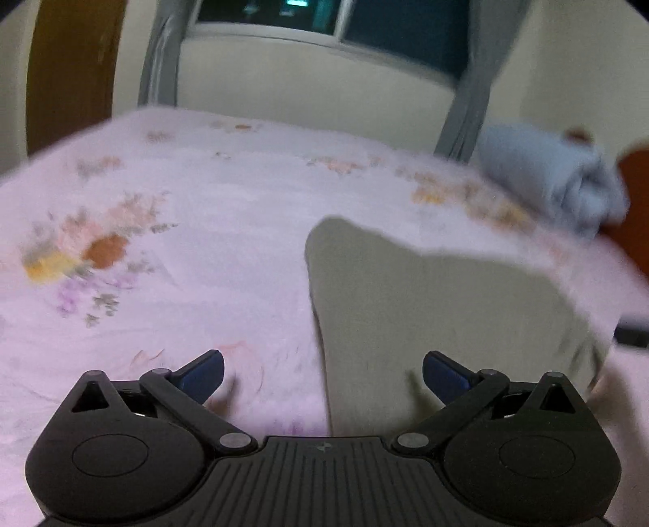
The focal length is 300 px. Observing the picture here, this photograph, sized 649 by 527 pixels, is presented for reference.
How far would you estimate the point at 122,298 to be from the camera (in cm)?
22.1

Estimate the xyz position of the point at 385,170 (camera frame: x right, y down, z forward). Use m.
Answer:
(0.154, -0.278, 0.711)

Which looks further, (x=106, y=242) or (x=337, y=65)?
(x=337, y=65)

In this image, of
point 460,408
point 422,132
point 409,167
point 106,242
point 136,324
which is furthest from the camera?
point 422,132

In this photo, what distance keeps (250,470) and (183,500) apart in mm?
16

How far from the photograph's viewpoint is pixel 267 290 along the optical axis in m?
0.270

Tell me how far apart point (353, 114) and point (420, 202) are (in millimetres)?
1161

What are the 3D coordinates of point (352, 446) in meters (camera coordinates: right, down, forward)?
(0.007, 0.037, 0.062)

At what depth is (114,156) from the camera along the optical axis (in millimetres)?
477

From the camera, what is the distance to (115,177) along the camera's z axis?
1.324 feet

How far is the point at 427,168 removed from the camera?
883 mm

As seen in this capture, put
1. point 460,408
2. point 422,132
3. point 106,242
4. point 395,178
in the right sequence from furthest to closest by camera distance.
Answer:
point 422,132 → point 395,178 → point 106,242 → point 460,408

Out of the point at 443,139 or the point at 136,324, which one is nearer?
the point at 136,324

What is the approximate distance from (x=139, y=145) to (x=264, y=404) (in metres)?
0.672

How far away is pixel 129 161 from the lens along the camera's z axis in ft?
1.539

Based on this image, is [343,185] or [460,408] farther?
[343,185]

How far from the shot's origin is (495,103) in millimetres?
1408

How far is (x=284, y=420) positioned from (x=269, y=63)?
164.4 centimetres

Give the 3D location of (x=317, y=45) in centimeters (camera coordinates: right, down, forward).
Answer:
(-3.4, -123.1, 123.0)

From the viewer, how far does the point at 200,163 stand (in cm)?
51.2

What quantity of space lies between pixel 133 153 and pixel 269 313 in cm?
53.4

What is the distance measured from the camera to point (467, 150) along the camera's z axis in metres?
1.503

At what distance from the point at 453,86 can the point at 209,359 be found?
75.81 inches
